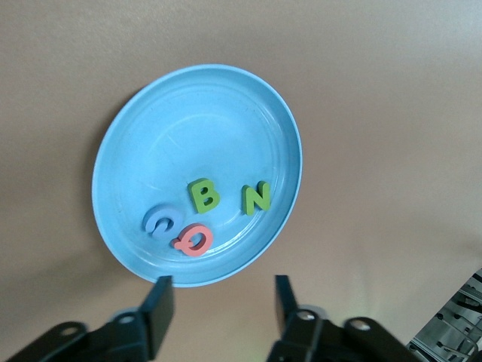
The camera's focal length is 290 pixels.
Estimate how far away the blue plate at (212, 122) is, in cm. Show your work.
Physical size ≈ 19.4 cm
Edge pixels: (197, 65), (197, 285)
Size in the image = 285 - 65 = 220 px
Distance from the camera = focal length · physical size / size in the image = 290 · 19.4 / 220 = 25.6 cm
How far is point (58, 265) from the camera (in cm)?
22.9
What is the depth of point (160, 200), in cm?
25.3
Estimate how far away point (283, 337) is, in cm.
9.6
